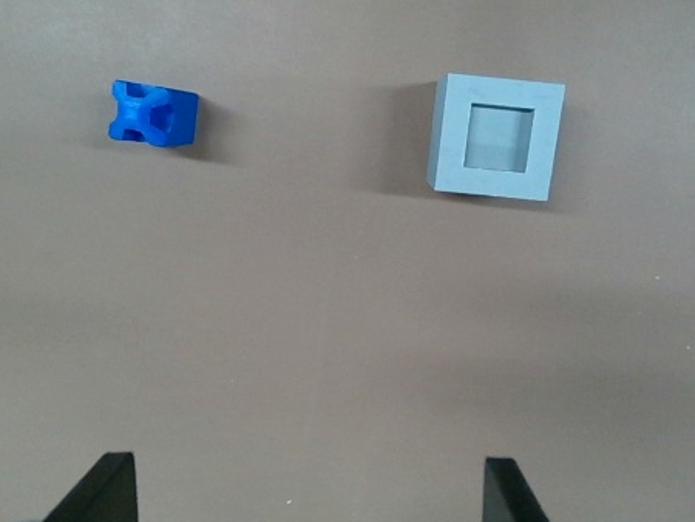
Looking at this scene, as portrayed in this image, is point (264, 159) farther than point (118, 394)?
No

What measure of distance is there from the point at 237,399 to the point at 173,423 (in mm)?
71

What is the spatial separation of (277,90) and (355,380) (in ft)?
0.938

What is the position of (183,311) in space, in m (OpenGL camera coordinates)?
(-0.159, -0.048, -0.578)

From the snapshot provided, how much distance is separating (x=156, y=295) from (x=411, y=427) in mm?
282

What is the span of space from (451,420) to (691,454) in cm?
24.8

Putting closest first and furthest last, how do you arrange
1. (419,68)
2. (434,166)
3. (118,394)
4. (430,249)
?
(434,166) < (419,68) < (430,249) < (118,394)

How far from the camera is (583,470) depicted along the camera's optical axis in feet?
1.980

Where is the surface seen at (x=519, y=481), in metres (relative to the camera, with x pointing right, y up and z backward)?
(0.040, -0.052, -0.140)

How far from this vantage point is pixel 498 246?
556 millimetres

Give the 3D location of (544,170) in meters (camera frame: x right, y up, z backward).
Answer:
(0.154, 0.071, -0.462)

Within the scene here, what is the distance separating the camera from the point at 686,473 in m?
0.601

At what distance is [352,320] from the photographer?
576 millimetres

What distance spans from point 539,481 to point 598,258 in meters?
0.237

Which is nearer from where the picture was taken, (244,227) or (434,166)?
(434,166)

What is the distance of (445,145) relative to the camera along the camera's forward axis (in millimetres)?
460

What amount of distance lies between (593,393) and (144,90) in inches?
19.61

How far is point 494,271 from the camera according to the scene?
0.561m

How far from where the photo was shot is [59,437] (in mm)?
610

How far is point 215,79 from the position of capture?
530 mm

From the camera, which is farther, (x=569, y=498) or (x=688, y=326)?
(x=569, y=498)

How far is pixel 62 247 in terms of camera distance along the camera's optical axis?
1.862 ft

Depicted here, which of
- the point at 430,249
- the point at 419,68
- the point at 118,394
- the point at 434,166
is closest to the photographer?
the point at 434,166
